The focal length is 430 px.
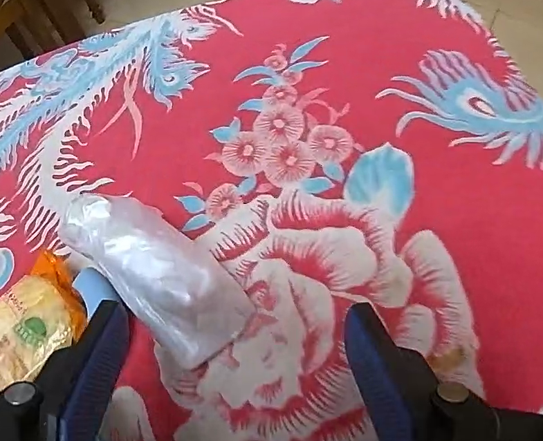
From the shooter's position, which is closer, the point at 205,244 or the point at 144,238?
the point at 144,238

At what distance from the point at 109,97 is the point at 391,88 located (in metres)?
0.157

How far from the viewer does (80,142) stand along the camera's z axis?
213mm

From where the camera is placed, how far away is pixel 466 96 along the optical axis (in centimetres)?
18.0

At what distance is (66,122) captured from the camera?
22.6 cm

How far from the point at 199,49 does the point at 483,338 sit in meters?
0.212

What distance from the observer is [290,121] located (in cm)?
19.1

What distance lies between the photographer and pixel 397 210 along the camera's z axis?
0.157 meters

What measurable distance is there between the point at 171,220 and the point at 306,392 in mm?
89

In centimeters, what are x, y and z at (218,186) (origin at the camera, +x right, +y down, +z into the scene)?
(-2.2, -1.4, 17.8)

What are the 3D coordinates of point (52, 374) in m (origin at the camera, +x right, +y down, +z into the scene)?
(-0.047, 0.035, 0.081)

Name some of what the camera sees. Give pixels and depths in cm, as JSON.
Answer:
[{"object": "plastic bag", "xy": [165, 274], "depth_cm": 12.6}, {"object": "snack packet", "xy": [12, 351], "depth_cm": 12.9}]

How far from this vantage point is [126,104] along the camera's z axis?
22.2cm

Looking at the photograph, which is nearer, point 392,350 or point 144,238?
point 392,350

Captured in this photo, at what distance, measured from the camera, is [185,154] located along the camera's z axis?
19.2 centimetres

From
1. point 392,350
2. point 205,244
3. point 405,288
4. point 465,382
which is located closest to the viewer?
point 392,350

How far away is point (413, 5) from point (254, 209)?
167 mm

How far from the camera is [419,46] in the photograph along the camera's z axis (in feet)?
0.670
